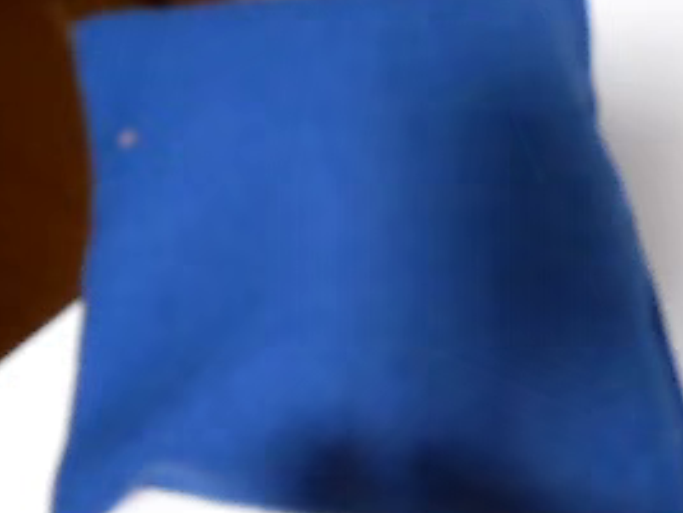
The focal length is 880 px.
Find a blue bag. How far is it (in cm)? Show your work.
Position in the image: (368, 259)
Edge pixels: (88, 254), (643, 261)
Span in the image = √((643 - 88)² + (261 - 254)²) = 555 px
Actual span ≈ 9.2 cm
Distance from the camera = focal length · actual span / span in the image = 880 · 9.2 / 555 = 14.6 cm
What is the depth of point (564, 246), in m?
0.138
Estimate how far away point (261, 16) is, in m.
0.168
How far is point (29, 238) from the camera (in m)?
0.667
